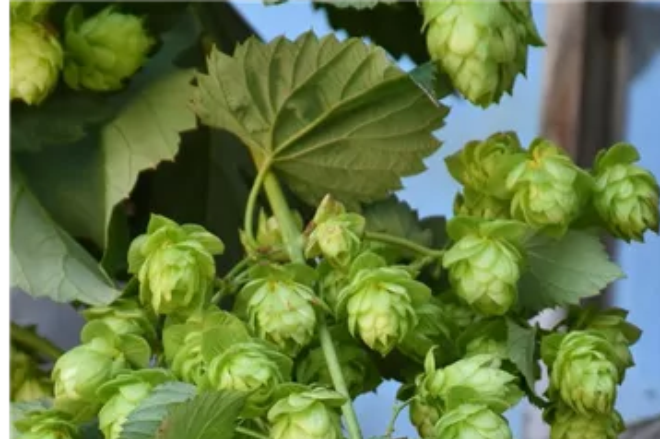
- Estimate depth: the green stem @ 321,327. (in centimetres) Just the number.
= 78.4
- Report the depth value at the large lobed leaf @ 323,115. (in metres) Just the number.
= 0.851
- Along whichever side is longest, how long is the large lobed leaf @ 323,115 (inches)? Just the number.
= 3.2
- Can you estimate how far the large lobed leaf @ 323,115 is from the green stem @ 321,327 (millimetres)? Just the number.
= 102
